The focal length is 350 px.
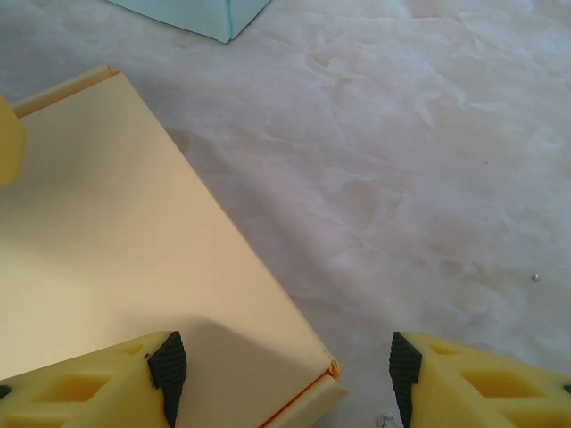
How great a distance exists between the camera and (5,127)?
8.9 cm

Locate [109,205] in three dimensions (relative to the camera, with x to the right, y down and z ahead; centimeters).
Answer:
(-5.8, -0.4, 11.5)

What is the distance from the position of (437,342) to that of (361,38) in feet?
0.639

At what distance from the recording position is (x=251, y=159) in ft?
0.572

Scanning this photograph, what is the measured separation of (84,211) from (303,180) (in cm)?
9.4

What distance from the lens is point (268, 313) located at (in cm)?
10.0

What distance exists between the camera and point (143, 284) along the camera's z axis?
103 millimetres

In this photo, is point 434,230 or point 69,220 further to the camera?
point 434,230

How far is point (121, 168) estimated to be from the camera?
4.77 inches

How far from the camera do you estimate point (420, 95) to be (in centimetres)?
19.4

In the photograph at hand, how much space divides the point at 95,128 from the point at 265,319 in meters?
0.095

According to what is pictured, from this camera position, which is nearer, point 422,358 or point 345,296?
point 422,358

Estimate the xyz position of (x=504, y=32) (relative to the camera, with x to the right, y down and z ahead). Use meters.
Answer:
(0.138, -0.117, 0.218)

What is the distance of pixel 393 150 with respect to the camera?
177mm

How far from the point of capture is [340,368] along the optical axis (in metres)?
0.130

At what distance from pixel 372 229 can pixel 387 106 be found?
0.249 feet

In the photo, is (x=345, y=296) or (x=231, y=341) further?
(x=345, y=296)
